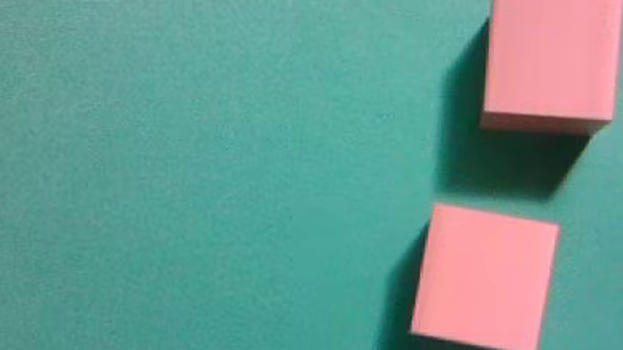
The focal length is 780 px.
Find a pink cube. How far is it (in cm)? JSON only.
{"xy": [484, 277], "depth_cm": 18.7}
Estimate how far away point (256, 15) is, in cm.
21.6
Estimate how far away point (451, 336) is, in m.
0.19
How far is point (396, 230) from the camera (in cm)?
21.4
